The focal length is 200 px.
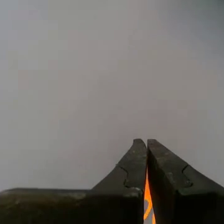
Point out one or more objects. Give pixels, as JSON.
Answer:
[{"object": "orange trinket", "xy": [148, 202]}]

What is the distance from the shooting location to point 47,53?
0.153m

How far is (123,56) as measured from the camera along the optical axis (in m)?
0.151

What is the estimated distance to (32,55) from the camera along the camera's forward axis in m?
0.153

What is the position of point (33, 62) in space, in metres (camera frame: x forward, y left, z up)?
(0.152, 0.058, 0.037)

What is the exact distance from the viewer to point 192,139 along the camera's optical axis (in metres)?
0.137

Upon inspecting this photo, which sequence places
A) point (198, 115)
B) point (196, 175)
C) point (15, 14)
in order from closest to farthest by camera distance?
point (196, 175) → point (198, 115) → point (15, 14)

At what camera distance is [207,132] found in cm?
13.8

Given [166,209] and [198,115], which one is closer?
[166,209]

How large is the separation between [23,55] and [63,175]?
0.093 m

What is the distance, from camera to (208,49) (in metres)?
0.150

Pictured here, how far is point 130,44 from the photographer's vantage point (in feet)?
0.502

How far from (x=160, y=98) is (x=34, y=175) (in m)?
0.101

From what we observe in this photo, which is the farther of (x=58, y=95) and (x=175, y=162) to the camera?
(x=58, y=95)

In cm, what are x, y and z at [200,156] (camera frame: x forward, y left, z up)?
(13.4, -6.0, -3.0)

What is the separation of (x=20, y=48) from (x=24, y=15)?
2.8 cm

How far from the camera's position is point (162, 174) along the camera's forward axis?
2.72 inches

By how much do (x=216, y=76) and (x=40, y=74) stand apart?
0.425 ft
